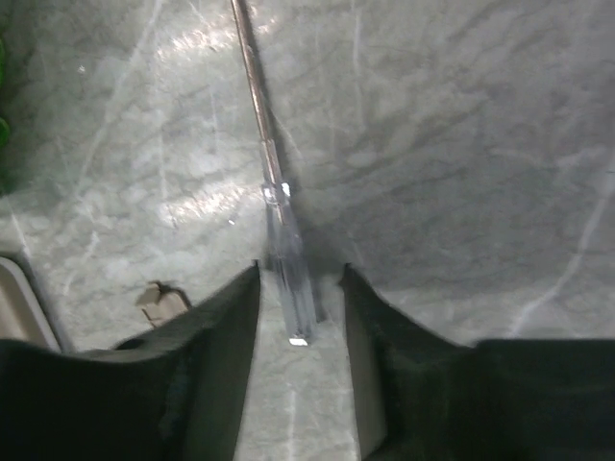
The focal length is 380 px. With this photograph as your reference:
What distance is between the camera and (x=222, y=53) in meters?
0.120

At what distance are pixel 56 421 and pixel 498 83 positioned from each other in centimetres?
12.7

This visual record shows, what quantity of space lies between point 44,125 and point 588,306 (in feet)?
0.715

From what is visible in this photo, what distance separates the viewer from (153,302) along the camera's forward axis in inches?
6.58

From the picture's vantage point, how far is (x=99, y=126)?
0.138 meters

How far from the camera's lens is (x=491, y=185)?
0.127 meters

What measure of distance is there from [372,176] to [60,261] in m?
0.148

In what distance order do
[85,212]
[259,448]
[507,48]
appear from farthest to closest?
[259,448] → [85,212] → [507,48]

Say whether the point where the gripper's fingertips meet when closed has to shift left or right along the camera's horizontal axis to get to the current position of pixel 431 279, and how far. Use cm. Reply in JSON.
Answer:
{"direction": "right", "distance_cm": 5.1}

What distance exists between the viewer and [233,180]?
14.0 centimetres

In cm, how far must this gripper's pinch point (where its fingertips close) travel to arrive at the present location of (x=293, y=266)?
0.5

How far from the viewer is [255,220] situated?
0.147 m

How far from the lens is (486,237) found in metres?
0.136

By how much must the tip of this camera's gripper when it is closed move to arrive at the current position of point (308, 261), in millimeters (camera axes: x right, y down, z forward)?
(3, -5, 3)

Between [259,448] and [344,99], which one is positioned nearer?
[344,99]

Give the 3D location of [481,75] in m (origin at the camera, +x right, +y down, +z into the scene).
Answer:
(0.050, -0.046, 0.112)

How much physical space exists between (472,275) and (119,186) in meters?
0.142

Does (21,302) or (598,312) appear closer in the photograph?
(598,312)

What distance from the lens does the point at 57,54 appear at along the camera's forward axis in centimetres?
12.8

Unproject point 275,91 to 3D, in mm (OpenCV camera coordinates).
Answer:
(-13, -45, 123)

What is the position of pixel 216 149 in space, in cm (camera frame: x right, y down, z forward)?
(-3.5, -2.8, 13.6)

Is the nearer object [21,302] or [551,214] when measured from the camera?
[551,214]

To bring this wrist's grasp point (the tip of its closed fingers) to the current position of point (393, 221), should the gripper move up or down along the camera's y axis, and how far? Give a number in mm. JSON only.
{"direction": "up", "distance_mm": 21}

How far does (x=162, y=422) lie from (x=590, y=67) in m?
0.137

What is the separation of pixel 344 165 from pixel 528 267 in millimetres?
78

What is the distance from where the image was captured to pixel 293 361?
181 millimetres

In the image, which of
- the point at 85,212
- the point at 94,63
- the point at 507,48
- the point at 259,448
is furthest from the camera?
the point at 259,448
